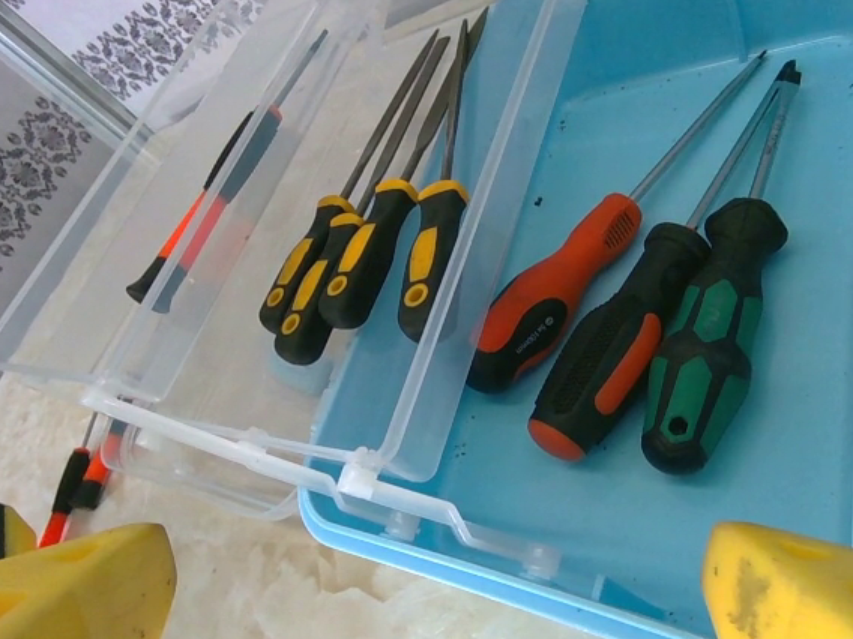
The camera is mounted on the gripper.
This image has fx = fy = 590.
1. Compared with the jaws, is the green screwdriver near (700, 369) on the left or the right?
right
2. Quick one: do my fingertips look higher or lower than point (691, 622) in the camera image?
Higher
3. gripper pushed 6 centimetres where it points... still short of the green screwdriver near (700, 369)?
Yep
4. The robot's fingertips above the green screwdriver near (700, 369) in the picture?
Nope
